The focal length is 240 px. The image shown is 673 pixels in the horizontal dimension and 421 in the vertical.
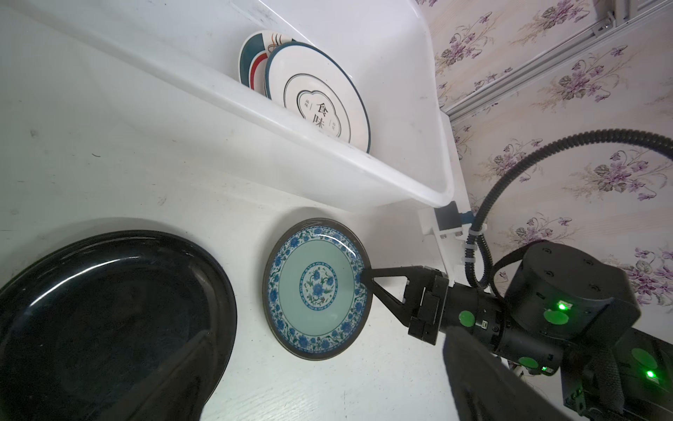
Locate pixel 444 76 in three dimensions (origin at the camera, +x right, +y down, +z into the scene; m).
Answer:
(0.321, -0.351, 0.674)

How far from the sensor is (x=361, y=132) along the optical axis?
381 millimetres

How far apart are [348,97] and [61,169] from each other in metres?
0.340

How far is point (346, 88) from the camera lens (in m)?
0.383

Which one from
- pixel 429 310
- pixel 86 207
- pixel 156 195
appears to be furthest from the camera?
pixel 429 310

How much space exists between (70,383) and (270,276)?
150 millimetres

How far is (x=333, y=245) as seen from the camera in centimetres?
31.4

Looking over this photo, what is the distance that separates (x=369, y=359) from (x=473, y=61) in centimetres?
72.7

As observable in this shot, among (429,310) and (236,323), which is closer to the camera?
(236,323)

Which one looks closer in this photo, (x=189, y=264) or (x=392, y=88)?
(x=189, y=264)

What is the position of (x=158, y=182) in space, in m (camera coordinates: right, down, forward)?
(-0.162, -0.022, 0.220)

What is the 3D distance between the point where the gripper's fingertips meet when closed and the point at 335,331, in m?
0.216

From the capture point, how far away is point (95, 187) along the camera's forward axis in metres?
0.191

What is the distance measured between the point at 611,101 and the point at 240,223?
2.810ft

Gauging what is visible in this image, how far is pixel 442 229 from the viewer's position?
0.292 m

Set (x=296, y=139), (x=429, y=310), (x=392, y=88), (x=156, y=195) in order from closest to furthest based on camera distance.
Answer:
1. (x=296, y=139)
2. (x=156, y=195)
3. (x=429, y=310)
4. (x=392, y=88)

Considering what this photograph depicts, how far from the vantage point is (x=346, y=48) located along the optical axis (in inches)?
16.12

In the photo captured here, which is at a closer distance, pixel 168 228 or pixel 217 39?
pixel 168 228

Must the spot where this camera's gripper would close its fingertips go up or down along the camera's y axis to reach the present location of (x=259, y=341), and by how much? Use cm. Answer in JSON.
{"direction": "down", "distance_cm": 7.8}

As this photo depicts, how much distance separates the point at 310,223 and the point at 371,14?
320 millimetres

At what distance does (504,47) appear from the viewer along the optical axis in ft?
1.991

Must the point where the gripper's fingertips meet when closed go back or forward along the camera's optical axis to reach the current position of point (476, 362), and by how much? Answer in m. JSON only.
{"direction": "back", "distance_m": 0.019}

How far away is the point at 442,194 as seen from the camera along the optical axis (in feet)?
0.863

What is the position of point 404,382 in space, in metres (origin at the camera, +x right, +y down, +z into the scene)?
(0.110, 0.249, 0.358)

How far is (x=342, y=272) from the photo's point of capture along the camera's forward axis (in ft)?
1.041

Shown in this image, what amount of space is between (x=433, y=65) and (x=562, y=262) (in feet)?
0.948

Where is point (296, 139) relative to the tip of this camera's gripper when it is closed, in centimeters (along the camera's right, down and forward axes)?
(-2.3, -9.1, 5.7)
